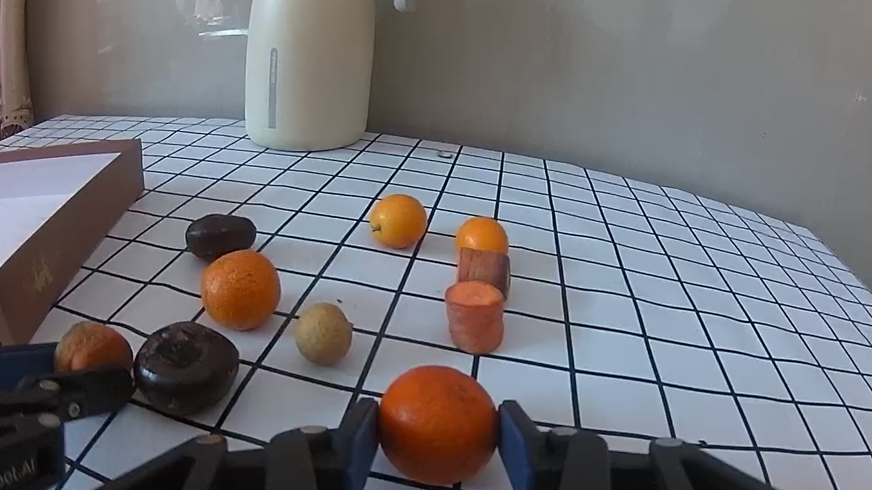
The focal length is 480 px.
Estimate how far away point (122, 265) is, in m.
0.25
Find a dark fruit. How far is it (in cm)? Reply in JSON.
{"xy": [187, 366], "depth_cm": 16.2}
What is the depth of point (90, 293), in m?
0.22
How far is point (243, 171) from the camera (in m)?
0.40
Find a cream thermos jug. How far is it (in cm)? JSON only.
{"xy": [313, 11], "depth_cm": 37.5}
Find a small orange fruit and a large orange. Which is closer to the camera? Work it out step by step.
Small orange fruit: at (241, 282), depth ≈ 20.4 cm
Large orange: at (438, 418), depth ≈ 12.9 cm
Compare the depths: 12.9 < 20.4
Closer: large orange
